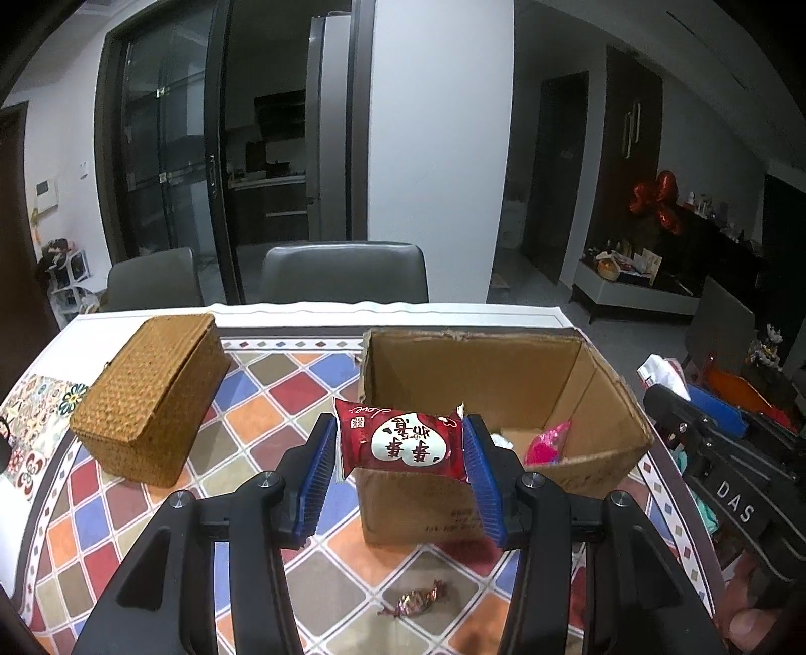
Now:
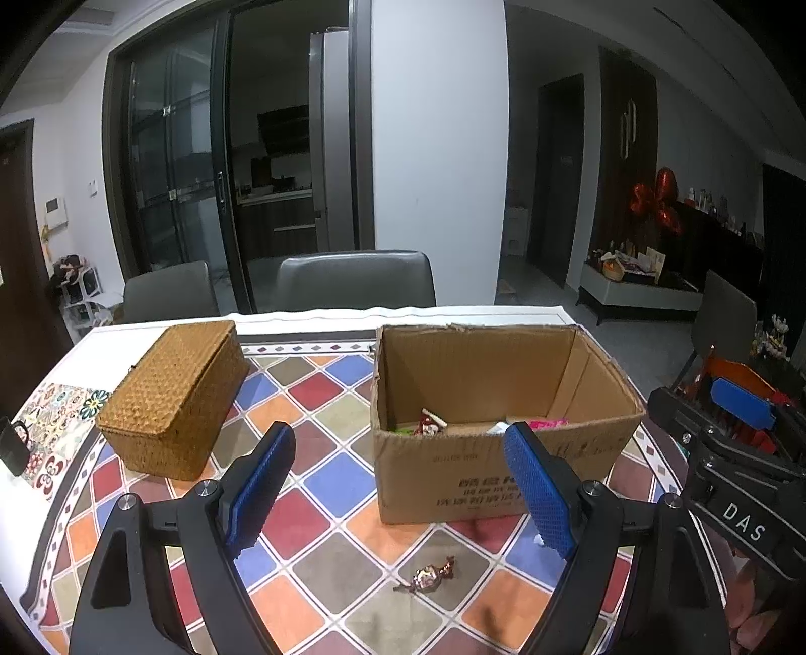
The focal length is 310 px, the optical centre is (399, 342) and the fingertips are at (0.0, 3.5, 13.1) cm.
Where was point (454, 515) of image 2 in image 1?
[443, 537]
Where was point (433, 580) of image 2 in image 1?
[420, 605]
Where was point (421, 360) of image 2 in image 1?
[412, 367]
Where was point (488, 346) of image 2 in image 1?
[486, 356]
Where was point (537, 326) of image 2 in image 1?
[535, 331]
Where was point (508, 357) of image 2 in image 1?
[506, 368]
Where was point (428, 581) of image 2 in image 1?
[414, 606]
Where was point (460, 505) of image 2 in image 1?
[450, 531]
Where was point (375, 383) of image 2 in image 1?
[361, 389]
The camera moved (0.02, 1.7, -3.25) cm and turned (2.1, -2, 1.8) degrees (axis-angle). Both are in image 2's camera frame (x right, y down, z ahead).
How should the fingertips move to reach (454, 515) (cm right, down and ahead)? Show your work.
In image 1: (443, 537)
Lens distortion: too large to triangulate
Depth: about 26.0 cm
Right of the camera: about 5.3 cm
Down from the camera: about 16.4 cm
From the fingertips = (right, down, depth) - fingertips = (5.3, 16.4, 26.0) - (0.0, 3.5, 13.1) = (5.3, 12.9, 12.9) cm
Between the fingers? no
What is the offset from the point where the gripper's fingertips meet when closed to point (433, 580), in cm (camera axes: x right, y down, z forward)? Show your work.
In image 1: (420, 605)
Lens distortion: too large to triangulate
Depth: about 21.0 cm
Right of the camera: about 3.0 cm
Down from the camera: about 20.7 cm
From the fingertips = (right, down, depth) - fingertips = (3.0, 20.7, 21.0) - (0.0, 3.5, 13.1) = (3.0, 17.2, 7.9) cm
Between the fingers? no
